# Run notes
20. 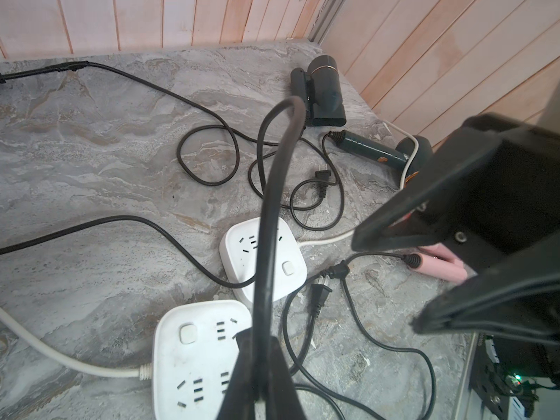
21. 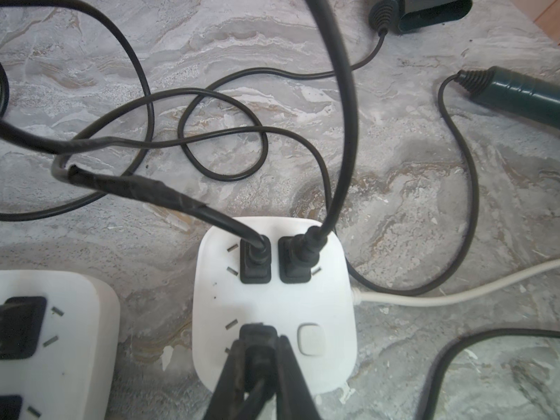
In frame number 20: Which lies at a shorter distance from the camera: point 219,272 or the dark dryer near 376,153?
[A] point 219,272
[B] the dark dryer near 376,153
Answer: A
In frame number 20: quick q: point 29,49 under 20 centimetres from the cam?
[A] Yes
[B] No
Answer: B
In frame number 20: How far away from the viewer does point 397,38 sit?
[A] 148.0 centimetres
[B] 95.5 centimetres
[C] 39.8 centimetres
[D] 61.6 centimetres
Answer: D
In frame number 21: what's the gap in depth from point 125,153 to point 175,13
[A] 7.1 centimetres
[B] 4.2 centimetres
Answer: A
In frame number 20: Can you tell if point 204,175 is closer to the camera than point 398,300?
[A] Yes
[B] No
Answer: A
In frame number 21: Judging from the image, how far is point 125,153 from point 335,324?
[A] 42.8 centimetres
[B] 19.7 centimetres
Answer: B
